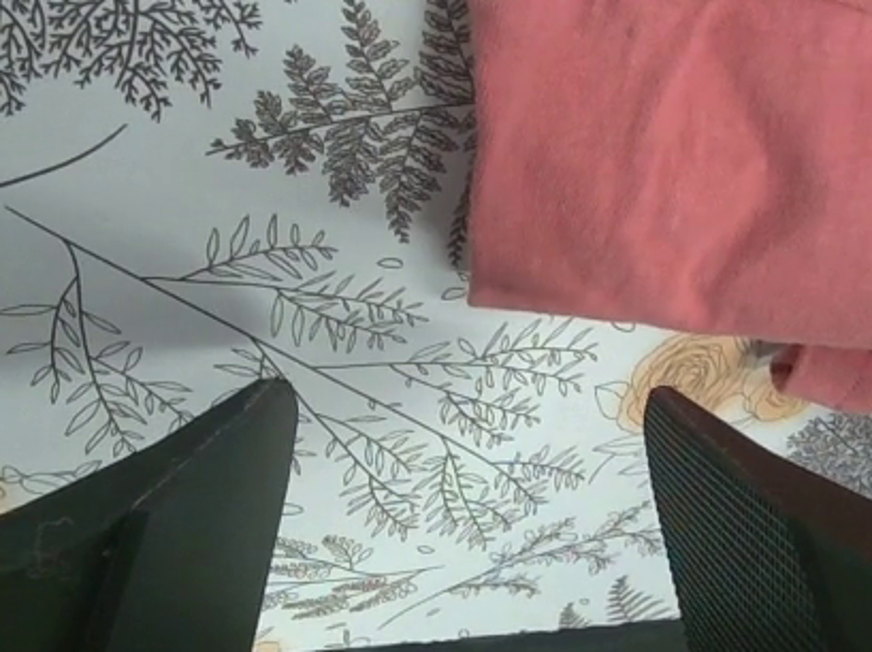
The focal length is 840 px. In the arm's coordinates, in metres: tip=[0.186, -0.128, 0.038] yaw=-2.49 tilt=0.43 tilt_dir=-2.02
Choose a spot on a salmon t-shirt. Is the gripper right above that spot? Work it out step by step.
Salmon t-shirt: at (824, 39)
Going straight down, the gripper lands at: (411, 308)
Error right in the picture ~ 0.083 m
Error up in the picture ~ 0.046 m
Picture right, in the arm's axes = (cos(yaw), sin(yaw)) = (cos(-2.49), sin(-2.49)) = (-0.795, -0.606)
Picture up, in the arm's axes = (-sin(yaw), cos(yaw)) = (0.606, -0.795)
Move = error right * picture right + error up * picture up = 0.083 * (-0.795, -0.606) + 0.046 * (0.606, -0.795) = (-0.038, -0.087) m
Target = tip + move = (0.186, -0.128) + (-0.038, -0.087) = (0.148, -0.215) m
Distance to move = sqrt((-0.038)**2 + (-0.087)**2) = 0.095 m
Lined up (within 0.02 m)? 0.095 >= 0.02, so no
